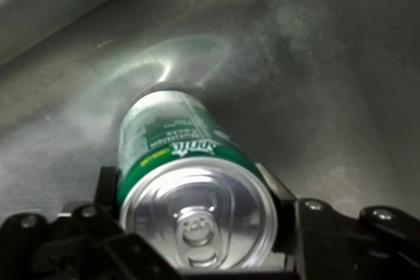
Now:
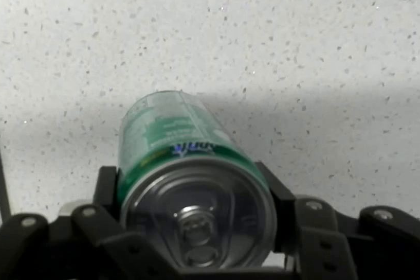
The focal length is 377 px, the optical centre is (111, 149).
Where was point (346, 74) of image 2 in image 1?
out of view
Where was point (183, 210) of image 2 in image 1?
moved
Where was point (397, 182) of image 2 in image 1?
out of view
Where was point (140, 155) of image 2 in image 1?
moved
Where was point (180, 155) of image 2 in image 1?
moved
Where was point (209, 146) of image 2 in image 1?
moved
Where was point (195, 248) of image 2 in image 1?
moved
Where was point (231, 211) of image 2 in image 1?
moved
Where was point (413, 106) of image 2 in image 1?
out of view
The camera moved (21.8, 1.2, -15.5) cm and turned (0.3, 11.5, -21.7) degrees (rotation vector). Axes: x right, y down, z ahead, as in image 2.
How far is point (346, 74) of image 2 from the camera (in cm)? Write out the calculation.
Same point in image 1: out of view, so can't triangulate
Depth ≈ 25.0 cm
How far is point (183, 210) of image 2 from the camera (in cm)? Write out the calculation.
Same point in image 1: it moved, so can't triangulate
Depth ≈ 13.1 cm
